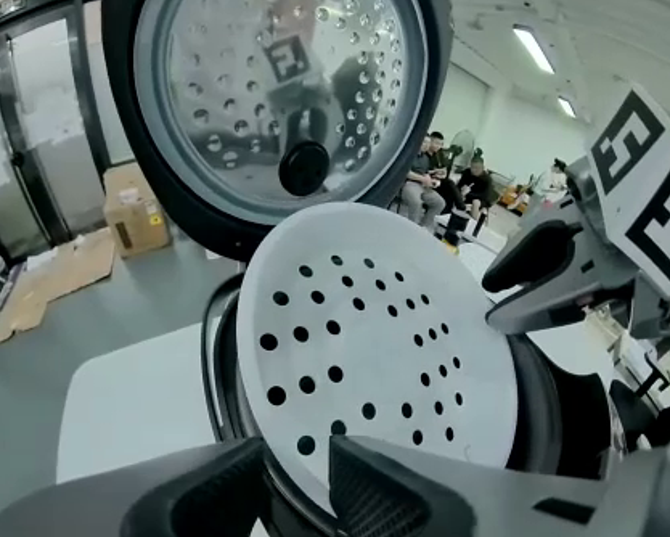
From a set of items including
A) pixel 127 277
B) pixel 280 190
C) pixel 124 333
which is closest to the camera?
pixel 280 190

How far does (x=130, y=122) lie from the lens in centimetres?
9.4

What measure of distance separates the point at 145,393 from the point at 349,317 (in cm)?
32.8

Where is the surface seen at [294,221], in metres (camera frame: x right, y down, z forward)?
(-0.024, -0.029, 0.148)

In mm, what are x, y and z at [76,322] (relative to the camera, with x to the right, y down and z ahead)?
(-1792, 286, 1098)

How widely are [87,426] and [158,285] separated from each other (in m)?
1.639

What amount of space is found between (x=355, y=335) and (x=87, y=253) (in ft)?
9.369

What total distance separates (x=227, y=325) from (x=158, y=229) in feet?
7.257

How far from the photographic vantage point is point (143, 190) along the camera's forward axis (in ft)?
5.449

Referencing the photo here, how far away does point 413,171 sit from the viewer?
3081 millimetres

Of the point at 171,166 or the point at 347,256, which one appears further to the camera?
the point at 347,256

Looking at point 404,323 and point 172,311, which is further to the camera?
point 172,311

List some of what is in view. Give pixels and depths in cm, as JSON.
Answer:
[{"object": "tray", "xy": [373, 341], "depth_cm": 15.8}]

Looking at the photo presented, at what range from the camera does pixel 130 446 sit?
18.7 centimetres

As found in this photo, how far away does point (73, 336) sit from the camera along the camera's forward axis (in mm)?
1011

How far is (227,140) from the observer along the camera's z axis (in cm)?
14.6

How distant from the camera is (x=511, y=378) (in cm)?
16.3

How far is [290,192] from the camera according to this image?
0.661 ft
